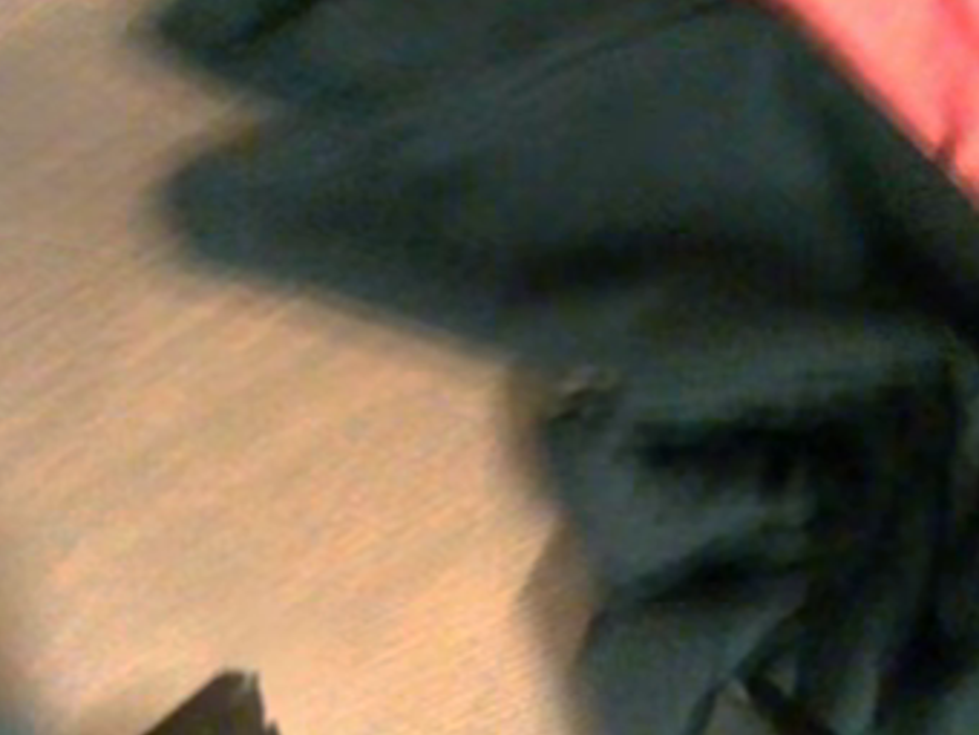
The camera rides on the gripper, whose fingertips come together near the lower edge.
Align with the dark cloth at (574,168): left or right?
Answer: Right.
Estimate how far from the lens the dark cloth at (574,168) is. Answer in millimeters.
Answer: Approx. 228 mm.
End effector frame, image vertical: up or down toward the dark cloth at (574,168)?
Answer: Up.
